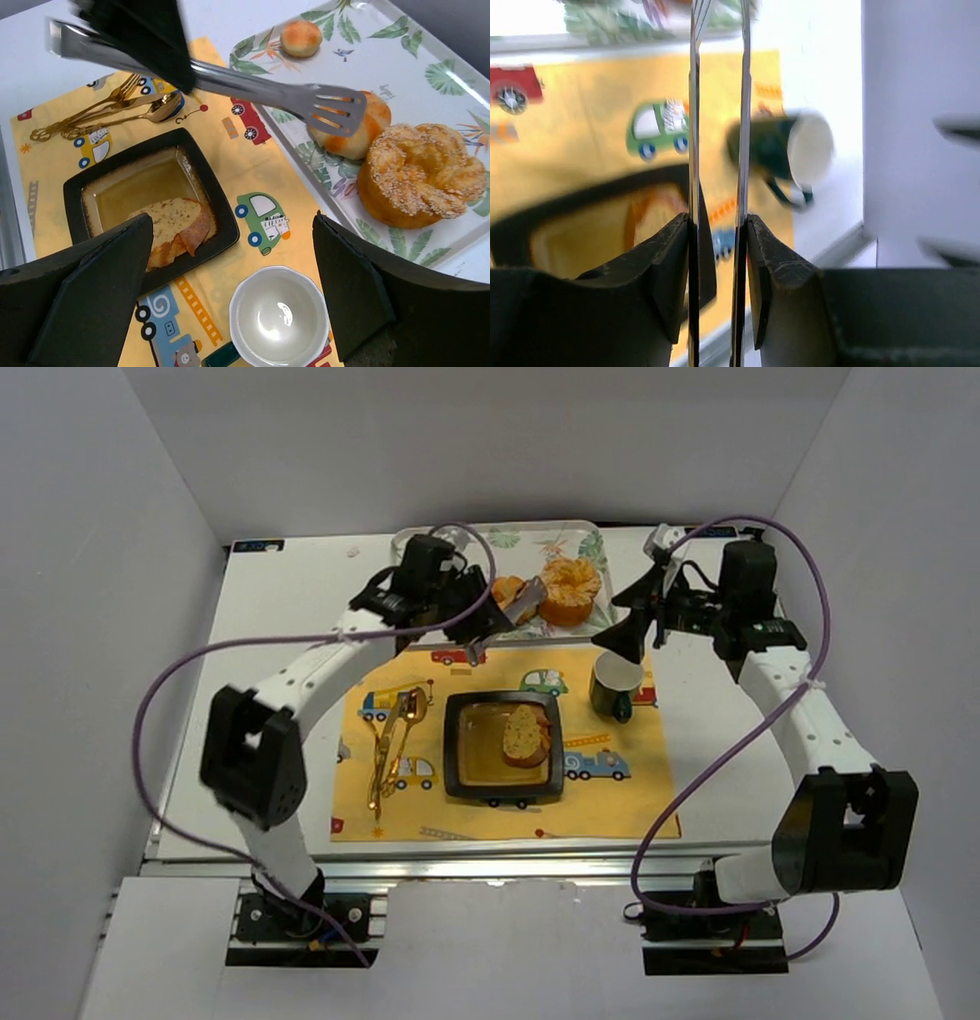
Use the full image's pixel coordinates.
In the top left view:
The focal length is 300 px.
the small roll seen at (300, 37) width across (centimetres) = 6.6
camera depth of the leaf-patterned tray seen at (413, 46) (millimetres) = 494
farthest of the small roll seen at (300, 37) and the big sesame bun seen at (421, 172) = small roll
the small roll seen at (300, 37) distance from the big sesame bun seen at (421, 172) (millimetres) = 281
